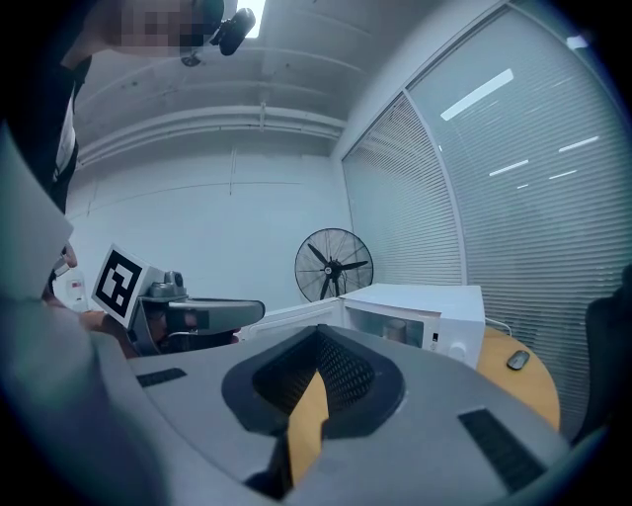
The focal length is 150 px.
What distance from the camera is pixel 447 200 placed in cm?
68.6

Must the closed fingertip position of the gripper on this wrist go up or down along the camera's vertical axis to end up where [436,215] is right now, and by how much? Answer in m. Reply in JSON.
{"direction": "up", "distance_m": 0.278}

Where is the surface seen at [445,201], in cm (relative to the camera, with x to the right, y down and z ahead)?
(76.8, -30.4, 70.0)

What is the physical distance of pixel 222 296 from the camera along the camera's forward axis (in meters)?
1.381

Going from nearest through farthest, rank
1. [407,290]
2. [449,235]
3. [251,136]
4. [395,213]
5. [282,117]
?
[407,290], [449,235], [395,213], [282,117], [251,136]

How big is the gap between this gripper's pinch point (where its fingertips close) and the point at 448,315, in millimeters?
326

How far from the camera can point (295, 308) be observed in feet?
1.471

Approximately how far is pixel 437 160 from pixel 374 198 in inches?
25.34

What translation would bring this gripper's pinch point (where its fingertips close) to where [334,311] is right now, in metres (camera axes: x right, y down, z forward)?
(0.069, 0.158, 0.399)

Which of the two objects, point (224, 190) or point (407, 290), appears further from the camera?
point (224, 190)

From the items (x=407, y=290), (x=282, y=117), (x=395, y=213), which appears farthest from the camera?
(x=282, y=117)

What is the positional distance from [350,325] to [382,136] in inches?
58.09

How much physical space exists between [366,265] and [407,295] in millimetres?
816

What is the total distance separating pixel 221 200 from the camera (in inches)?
58.04

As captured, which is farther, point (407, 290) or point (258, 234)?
point (258, 234)

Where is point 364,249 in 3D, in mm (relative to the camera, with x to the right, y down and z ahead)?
(412, -22, 1242)

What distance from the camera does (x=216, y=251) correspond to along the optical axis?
1.413m

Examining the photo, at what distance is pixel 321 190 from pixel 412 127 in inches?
48.78

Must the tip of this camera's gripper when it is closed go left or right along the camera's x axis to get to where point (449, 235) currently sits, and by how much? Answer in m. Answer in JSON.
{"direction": "right", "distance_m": 0.788}

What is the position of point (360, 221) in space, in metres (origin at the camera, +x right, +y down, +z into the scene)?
(0.466, -0.319, 1.524)

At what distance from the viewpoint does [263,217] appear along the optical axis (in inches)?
63.05

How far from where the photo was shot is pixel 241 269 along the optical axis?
1.476 meters

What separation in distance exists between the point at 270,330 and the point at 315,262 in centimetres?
105.6

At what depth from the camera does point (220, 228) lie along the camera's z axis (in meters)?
1.449

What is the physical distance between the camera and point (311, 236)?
4.696ft

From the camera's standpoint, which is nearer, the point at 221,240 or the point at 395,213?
the point at 395,213

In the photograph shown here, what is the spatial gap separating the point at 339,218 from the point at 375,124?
1124 millimetres
